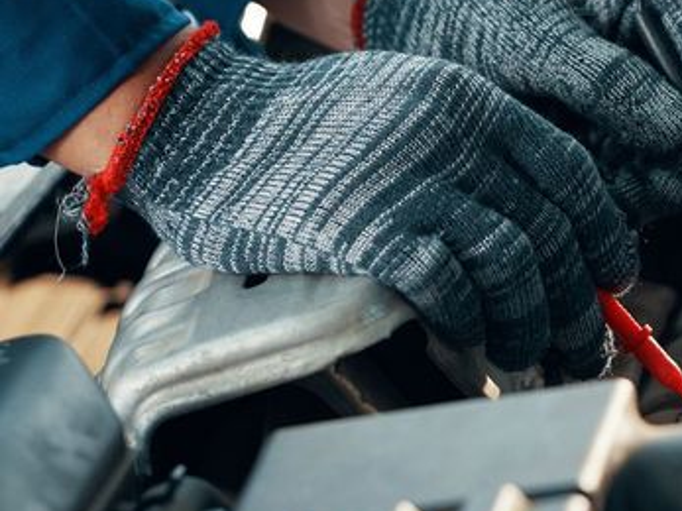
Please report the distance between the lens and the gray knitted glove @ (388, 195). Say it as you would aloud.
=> Ninety-one centimetres.
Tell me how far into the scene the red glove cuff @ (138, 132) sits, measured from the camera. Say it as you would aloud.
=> Ninety-seven centimetres.
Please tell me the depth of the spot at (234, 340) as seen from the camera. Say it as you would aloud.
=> Eighty-eight centimetres.
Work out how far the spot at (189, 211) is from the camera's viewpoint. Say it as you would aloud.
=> Ninety-four centimetres.
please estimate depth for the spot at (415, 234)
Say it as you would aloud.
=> Ninety centimetres.
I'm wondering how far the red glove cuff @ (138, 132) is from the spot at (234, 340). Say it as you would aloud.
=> Eleven centimetres.
